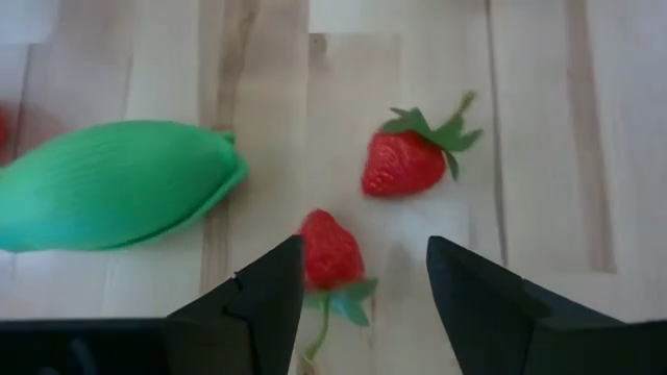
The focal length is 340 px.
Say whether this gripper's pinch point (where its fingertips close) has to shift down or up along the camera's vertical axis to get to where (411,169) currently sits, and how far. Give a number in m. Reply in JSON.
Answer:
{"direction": "up", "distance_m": 0.027}

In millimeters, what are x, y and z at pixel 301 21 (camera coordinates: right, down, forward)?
(-17, -86, 169)

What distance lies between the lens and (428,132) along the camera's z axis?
12.3 centimetres

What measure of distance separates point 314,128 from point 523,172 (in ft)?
0.316

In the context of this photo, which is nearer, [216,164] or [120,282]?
[216,164]

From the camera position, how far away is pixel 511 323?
0.063m

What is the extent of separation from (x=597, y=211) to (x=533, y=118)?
49 mm

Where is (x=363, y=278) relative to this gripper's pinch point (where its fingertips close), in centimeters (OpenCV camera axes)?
(0.0, 1.5, 2.3)

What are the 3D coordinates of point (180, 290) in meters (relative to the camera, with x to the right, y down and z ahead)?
(-0.069, 0.044, 0.148)

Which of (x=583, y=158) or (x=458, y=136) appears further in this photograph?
(x=583, y=158)

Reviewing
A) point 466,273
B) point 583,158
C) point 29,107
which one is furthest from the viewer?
point 29,107

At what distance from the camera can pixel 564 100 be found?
15.4 cm

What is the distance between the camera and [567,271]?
0.460 ft

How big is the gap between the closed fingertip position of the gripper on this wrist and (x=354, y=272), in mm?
19

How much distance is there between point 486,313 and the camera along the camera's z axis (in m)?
0.072

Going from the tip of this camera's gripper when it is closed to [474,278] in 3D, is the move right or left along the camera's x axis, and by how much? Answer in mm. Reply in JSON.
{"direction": "right", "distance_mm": 21}

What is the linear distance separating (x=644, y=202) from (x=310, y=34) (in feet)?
0.555

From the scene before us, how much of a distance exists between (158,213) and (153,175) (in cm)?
1.5

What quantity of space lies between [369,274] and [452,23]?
0.127 meters

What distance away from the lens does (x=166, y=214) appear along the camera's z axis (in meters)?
0.124

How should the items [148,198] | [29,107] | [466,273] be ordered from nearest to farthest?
[466,273], [148,198], [29,107]

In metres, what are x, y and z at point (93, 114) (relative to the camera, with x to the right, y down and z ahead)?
(-0.121, -0.039, 0.167)

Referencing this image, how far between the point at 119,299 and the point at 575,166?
0.692ft

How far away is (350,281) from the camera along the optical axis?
0.125 metres

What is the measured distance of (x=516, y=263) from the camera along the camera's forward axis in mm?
142

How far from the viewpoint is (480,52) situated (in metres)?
0.160

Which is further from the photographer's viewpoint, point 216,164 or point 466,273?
point 216,164
